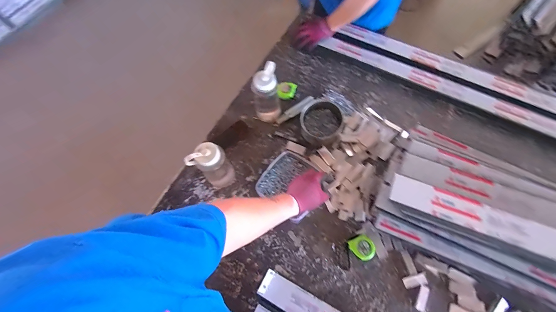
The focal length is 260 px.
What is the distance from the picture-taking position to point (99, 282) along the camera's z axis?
0.733 ft

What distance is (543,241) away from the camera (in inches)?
22.34

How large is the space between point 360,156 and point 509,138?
54.6cm

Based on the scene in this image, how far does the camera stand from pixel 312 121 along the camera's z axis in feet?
3.057

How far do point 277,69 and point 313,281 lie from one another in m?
0.806

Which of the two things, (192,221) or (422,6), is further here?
(422,6)

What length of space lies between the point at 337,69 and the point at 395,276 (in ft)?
2.624

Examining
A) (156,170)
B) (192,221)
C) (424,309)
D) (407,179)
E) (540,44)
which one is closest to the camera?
(192,221)

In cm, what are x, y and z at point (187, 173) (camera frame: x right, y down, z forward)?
(-31.4, 6.0, 90.8)

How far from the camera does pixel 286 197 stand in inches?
23.67

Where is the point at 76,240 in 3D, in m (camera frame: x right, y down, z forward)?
(-0.187, 0.078, 0.241)

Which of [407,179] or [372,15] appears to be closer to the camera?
[407,179]

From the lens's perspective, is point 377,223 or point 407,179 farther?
point 377,223

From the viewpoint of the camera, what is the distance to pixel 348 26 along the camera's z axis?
1.077 meters

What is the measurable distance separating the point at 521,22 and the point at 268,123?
1.721 metres

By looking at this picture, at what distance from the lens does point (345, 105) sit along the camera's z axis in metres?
1.017

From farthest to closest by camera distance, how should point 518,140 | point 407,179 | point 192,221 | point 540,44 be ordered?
point 540,44
point 518,140
point 407,179
point 192,221

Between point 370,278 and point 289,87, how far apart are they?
0.718m

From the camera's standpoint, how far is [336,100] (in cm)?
103.2

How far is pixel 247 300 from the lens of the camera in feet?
2.430

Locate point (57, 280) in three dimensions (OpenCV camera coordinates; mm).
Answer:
(-171, 97, 203)

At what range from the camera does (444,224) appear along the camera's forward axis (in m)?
0.650
